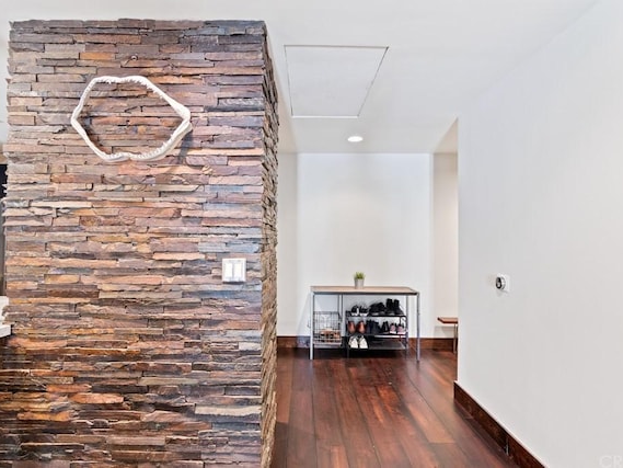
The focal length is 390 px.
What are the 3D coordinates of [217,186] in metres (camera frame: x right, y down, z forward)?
(-0.45, -0.22, 1.87)

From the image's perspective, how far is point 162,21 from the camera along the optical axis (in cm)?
188

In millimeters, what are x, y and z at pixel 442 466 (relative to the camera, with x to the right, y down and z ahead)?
(737, 1303, 2223)

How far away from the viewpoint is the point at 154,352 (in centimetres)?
185

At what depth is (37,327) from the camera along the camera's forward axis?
6.06ft

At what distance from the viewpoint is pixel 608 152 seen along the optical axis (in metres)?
1.66

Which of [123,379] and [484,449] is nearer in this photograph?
[123,379]

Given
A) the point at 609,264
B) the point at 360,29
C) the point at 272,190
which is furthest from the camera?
the point at 272,190

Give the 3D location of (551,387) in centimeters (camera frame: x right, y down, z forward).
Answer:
(121, 77, 201)

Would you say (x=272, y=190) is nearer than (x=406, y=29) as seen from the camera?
No

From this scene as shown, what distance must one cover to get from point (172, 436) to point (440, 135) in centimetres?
344

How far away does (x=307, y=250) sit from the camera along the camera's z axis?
4691 mm

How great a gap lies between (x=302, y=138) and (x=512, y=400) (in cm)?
288

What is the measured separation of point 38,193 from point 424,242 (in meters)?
3.90

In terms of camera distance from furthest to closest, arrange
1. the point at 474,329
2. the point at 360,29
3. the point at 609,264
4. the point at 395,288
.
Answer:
the point at 395,288
the point at 474,329
the point at 360,29
the point at 609,264

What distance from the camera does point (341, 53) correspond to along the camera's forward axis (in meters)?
2.19

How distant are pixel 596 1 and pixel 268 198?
1.74 metres

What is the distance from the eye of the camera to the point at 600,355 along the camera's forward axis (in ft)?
5.53

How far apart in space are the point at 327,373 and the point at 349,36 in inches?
116

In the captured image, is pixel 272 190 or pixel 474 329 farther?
pixel 474 329

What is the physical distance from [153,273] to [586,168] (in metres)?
2.04

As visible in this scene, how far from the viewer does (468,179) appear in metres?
3.00

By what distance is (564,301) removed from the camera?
6.30 ft
